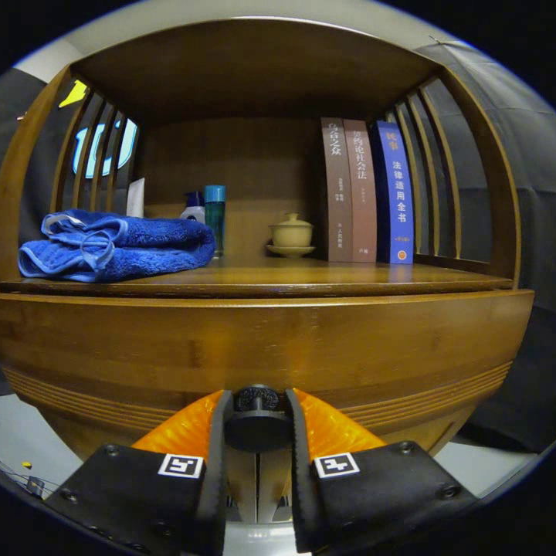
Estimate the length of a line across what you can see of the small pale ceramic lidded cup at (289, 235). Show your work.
True span: about 6.8 cm
Endpoints: (271, 235), (312, 235)
Apparent span = 312 - 271 = 41 px
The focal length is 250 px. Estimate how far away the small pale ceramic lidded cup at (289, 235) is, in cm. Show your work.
Distance = focal length * true span / apparent span = 250 * 6.8 / 41 = 41.5 cm
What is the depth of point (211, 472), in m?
0.063
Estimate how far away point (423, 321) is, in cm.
15.0
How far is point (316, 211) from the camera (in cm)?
45.8
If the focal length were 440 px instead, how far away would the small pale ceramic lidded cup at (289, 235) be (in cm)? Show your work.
Distance = focal length * true span / apparent span = 440 * 6.8 / 41 = 73.0 cm
